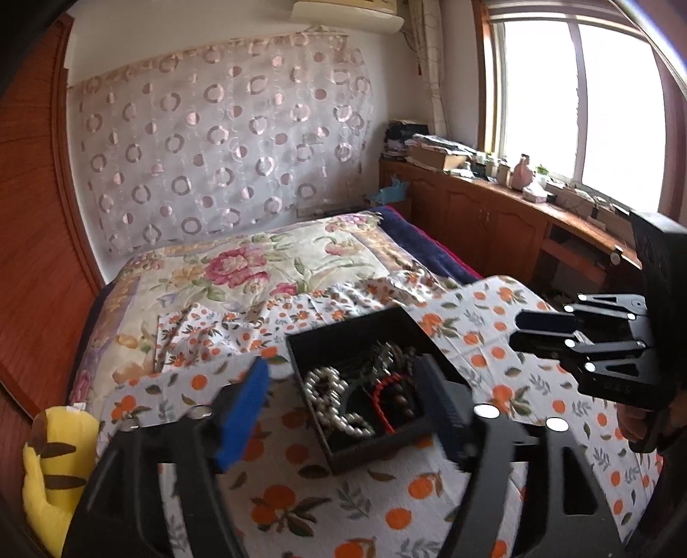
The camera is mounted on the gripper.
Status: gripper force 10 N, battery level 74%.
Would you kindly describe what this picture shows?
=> The picture shows a bedroom seen from a gripper camera, with an open box of beaded jewellery on patterned bedding, another gripper on the right, and a wooden cabinet beneath a bright window.
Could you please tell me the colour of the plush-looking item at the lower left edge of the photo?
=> It is mostly yellow, with some brown markings.
Is the black box at (x=344, y=335) more remote from the camera than the spot at (x=165, y=292)? Answer in JSON.
=> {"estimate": false}
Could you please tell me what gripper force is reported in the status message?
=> The reported gripper force is 10 N.
I'm wondering how far the bed at (x=241, y=274) is from the black box at (x=344, y=335). In mm, please. Roughly is fine. Answer in JSON.
=> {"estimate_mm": 808}
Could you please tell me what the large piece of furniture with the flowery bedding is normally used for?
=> It is a bed, which is normally used for sleeping or resting.
Give the depth of the bed at (x=241, y=274) relative to the camera. In mm, please. Roughly is fine. Answer in JSON.
=> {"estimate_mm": 964}
